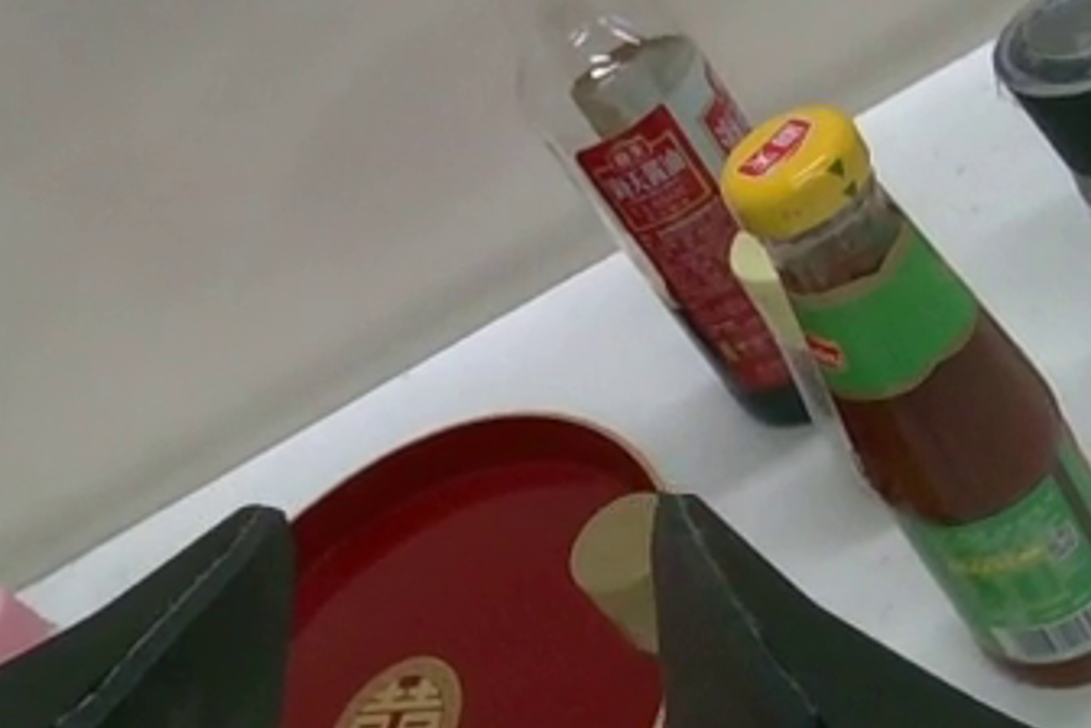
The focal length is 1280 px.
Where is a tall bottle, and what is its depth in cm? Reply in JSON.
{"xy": [625, 99], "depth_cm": 42.7}
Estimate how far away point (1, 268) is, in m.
0.730
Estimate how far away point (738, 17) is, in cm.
64.3
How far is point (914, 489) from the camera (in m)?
0.323
